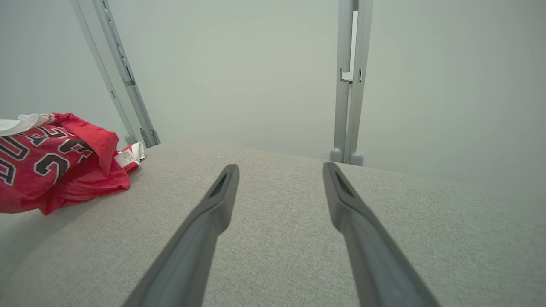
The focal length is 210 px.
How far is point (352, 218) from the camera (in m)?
0.08
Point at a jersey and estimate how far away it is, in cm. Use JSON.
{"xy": [55, 162], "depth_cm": 32.5}
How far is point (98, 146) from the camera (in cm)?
35.4
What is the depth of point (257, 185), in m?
0.37
